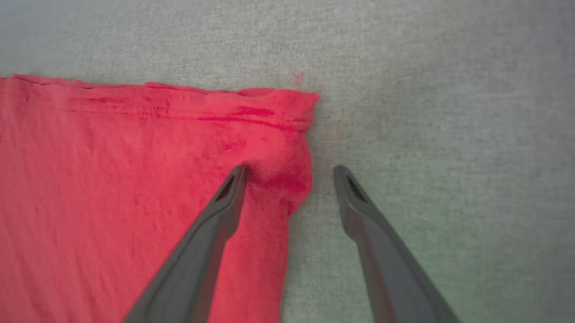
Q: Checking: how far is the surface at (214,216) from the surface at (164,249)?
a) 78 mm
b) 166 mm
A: a) 78 mm
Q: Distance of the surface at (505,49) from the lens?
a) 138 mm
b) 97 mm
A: b) 97 mm
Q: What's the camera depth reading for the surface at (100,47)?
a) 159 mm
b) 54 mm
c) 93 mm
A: a) 159 mm
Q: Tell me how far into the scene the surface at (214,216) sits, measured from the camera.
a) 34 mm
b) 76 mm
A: b) 76 mm
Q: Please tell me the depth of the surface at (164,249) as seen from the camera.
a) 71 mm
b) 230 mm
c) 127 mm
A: c) 127 mm
